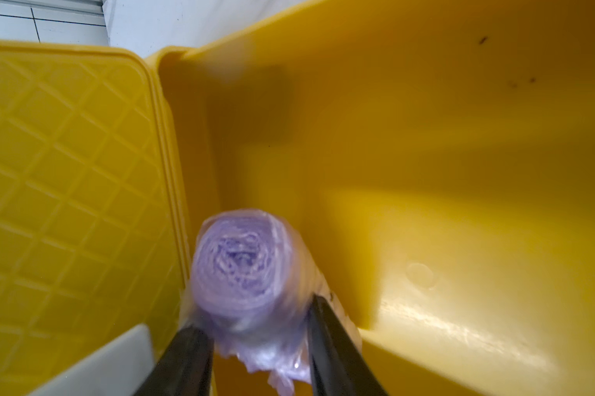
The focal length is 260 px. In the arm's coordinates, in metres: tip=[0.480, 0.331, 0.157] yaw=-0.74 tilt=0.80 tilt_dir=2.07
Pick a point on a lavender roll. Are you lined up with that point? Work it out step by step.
Lavender roll: pixel (239, 265)
Going straight down, the gripper lands at: (261, 312)
Error right in the image ≈ -0.002 m
Error up in the image ≈ 0.021 m
Image right, in the arm's axes = (cos(yaw), sin(yaw)) = (cos(-0.74), sin(-0.74)) = (0.738, -0.674)
Image up, in the arm's axes = (-sin(yaw), cos(yaw)) = (0.674, 0.738)
Move = error right × image right + error up × image up = -0.002 × (0.738, -0.674) + 0.021 × (0.674, 0.738) = (0.013, 0.017) m
Goal = tip + move = (0.480, 0.331) + (0.013, 0.017) = (0.493, 0.348) m
Distance to move = √(0.013² + 0.017²) = 0.021 m
Lined up (within 0.02 m)? 0.021 ≥ 0.02, so no
